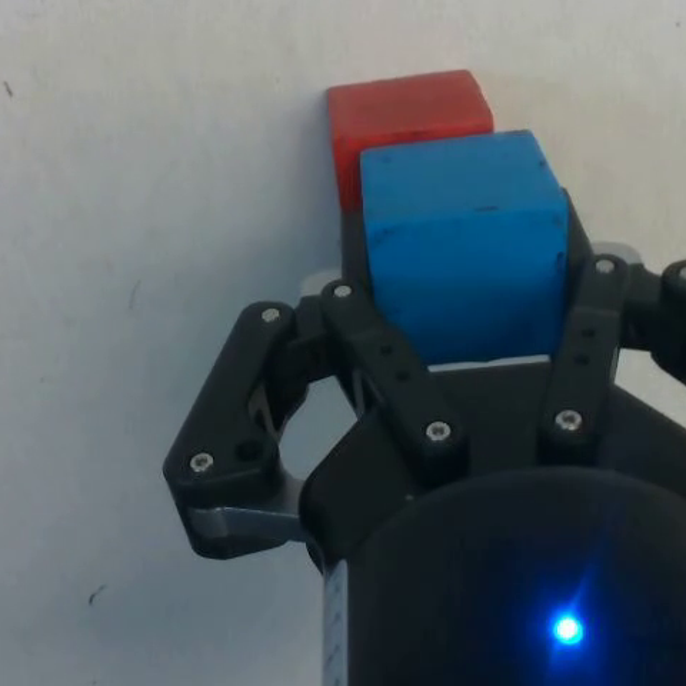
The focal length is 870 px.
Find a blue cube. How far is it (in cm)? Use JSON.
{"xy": [465, 240], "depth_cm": 19.3}
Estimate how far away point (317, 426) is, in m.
0.376
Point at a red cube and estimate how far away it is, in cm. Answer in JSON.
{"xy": [408, 113], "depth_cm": 26.1}
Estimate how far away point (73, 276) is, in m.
0.329
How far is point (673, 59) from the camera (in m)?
0.294
